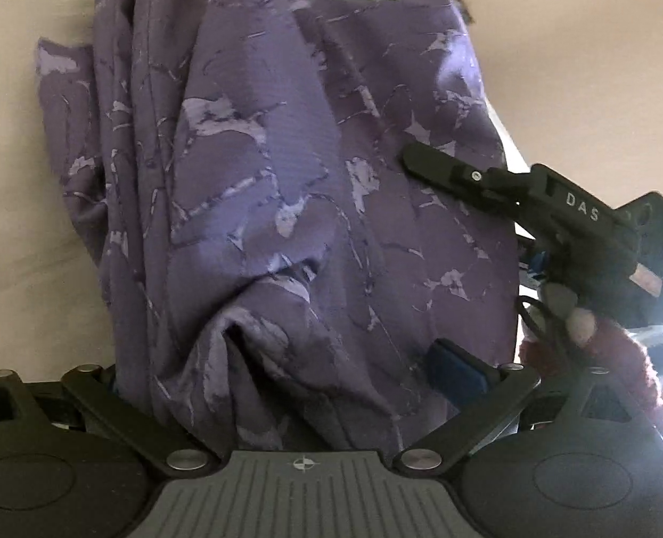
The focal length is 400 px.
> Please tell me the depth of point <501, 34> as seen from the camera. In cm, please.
169.8 cm
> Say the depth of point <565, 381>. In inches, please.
3.4 in
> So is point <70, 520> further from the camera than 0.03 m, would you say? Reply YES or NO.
YES
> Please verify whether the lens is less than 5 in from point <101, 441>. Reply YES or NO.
YES
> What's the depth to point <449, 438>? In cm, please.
6.9 cm
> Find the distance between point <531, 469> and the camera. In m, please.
0.057 m
